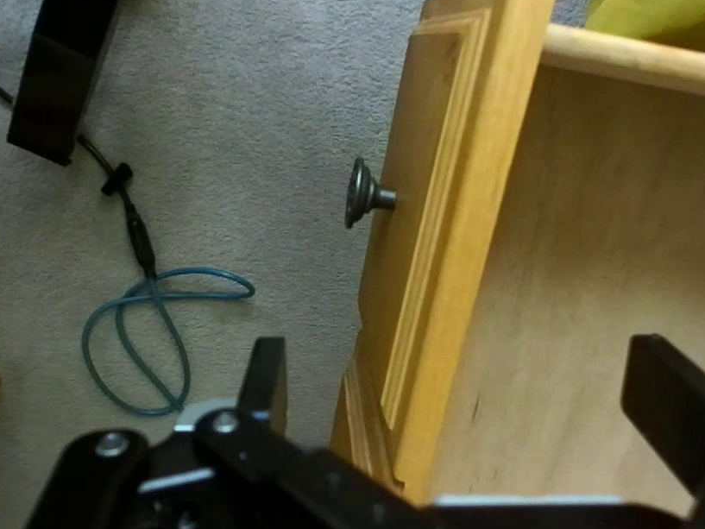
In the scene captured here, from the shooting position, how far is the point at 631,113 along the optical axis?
0.318 meters

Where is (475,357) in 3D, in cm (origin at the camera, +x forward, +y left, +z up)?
(35.8, -7.0, -5.3)

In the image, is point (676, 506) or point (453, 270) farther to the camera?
point (676, 506)

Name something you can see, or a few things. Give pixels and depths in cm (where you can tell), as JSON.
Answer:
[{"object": "dark knob", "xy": [366, 195], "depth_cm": 27.0}, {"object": "cable", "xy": [159, 312]}]

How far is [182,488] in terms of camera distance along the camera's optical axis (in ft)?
0.363

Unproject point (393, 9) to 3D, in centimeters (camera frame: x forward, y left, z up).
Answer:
(82.5, -5.2, 32.7)

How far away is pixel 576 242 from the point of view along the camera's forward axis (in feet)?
1.115

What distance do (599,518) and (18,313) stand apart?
0.996 m

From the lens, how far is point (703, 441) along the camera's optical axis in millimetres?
127

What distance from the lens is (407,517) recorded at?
8.3cm

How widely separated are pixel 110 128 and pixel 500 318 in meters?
0.675

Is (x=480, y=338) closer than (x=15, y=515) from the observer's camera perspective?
Yes

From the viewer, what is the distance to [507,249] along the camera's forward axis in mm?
336

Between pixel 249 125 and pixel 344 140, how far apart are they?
0.130m

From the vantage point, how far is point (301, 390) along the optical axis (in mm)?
1005

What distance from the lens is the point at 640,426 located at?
154mm

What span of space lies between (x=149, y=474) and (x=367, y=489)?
0.042 m

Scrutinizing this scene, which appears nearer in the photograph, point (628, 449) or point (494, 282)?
point (494, 282)
